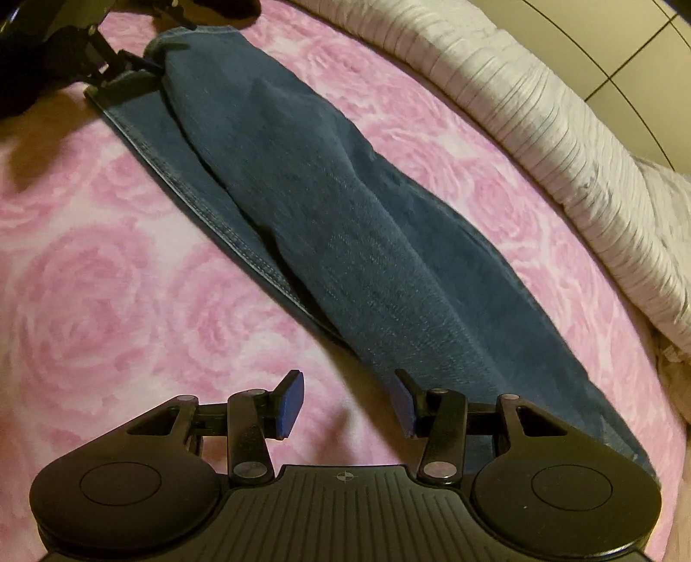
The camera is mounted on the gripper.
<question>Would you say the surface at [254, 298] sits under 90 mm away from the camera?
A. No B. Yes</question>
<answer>A.</answer>
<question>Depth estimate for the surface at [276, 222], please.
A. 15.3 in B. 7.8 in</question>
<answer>B.</answer>
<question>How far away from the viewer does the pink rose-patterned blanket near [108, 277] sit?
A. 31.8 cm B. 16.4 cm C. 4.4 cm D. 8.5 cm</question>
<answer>B.</answer>
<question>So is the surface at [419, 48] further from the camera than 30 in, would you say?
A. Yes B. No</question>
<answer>B.</answer>
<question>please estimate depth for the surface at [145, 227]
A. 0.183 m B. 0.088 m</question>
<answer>A.</answer>
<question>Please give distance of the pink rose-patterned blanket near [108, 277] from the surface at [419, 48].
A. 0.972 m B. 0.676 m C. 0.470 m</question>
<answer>C.</answer>
